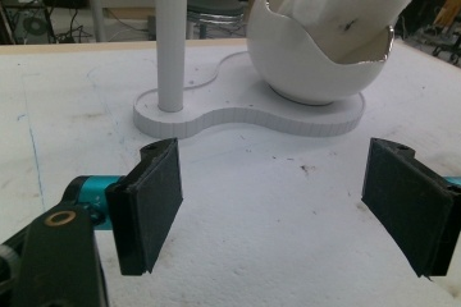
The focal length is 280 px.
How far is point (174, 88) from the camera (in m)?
0.22
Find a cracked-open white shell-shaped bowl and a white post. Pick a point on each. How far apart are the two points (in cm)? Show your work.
Cracked-open white shell-shaped bowl: pixel (313, 79), depth ≈ 23.4 cm
White post: pixel (165, 73), depth ≈ 20.9 cm
Offset in the image plane ≈ 11.7 cm
Depth offset = 23.4 - 20.9 = 2.5 cm
Total distance = sqrt(offset in the image plane^2 + depth offset^2) = sqrt(11.7^2 + 2.5^2) = 12.0 cm
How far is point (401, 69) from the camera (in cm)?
46.4
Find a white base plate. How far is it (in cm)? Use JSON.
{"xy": [233, 99], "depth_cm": 26.0}
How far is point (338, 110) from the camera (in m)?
0.28
